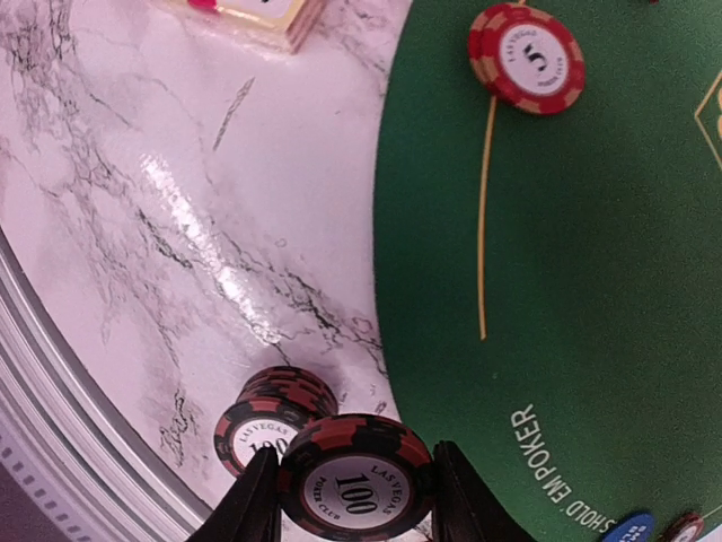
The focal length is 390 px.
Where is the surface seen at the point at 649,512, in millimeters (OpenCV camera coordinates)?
(186, 153, 160)

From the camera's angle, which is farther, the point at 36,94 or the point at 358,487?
the point at 36,94

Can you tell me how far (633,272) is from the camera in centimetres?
13.2

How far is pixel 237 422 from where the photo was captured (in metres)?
0.115

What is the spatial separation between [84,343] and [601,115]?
233 mm

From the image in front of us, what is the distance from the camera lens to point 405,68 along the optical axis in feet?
0.392

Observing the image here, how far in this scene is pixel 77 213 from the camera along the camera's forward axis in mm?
130

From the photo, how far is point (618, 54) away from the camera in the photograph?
0.380 ft

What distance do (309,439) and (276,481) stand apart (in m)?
0.016

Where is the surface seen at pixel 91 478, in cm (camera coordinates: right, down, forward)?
(-14.1, 11.3, 15.6)

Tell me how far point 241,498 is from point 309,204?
3.65 inches

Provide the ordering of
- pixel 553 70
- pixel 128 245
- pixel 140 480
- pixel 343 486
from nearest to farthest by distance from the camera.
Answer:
pixel 343 486 → pixel 553 70 → pixel 128 245 → pixel 140 480

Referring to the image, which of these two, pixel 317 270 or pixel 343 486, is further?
pixel 317 270

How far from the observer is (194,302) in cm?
13.6

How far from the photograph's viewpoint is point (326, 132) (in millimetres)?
125

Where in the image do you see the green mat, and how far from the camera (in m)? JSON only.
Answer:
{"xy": [587, 282], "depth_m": 0.133}

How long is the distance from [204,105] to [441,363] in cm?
12.7

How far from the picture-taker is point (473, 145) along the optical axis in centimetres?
12.4
